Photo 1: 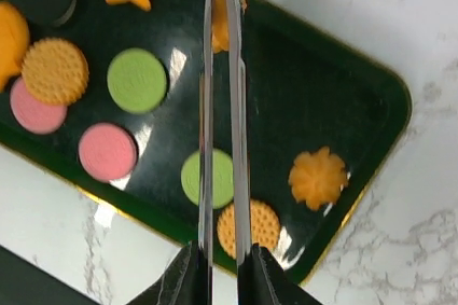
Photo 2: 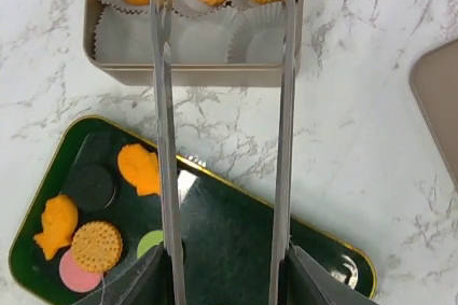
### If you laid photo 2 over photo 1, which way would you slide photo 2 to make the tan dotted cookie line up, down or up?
up

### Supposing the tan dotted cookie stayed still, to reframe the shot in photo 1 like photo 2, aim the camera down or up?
up

